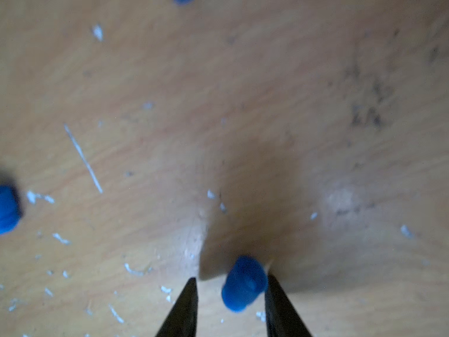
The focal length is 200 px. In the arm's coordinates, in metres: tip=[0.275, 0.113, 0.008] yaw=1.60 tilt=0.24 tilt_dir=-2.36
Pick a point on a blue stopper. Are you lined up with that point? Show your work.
Blue stopper: pixel (243, 283)
Where the gripper would land: (228, 287)
Offset right in the picture ≈ 0.007 m
Offset up in the picture ≈ 0.017 m
Picture right, in the arm's axes = (cos(yaw), sin(yaw)) = (cos(1.60), sin(1.60)) = (-0.029, 1.000)
Picture up, in the arm's axes = (-sin(yaw), cos(yaw)) = (-1.000, -0.029)
Move = offset right · picture right + offset up · picture up = 0.007 · (-0.029, 1.000) + 0.017 · (-1.000, -0.029) = (-0.017, 0.007) m
Goal = tip + move = (0.275, 0.113) + (-0.017, 0.007) = (0.258, 0.120) m
Distance to move = √((-0.017)² + 0.007²) = 0.018 m
Lined up (within 0.02 m)? 0.018 < 0.02, so yes
